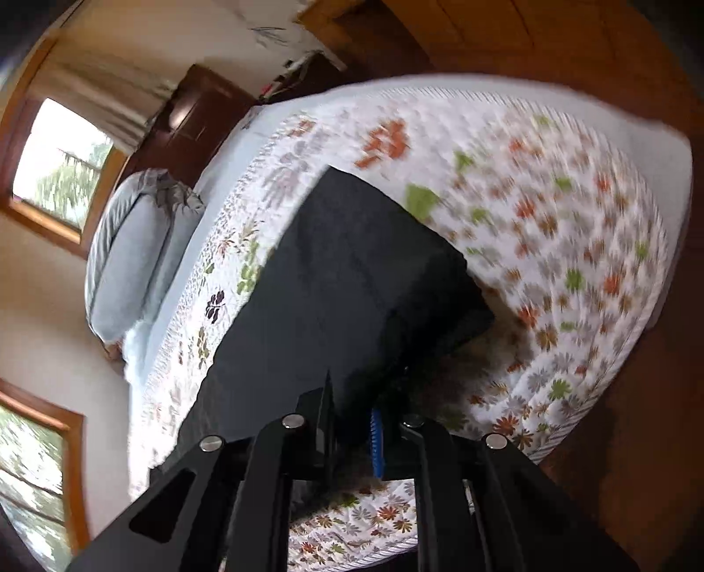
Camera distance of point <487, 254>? 14.5cm
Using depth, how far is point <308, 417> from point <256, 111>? 158.3cm
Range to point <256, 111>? 114.5cm
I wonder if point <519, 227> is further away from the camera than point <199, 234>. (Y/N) N
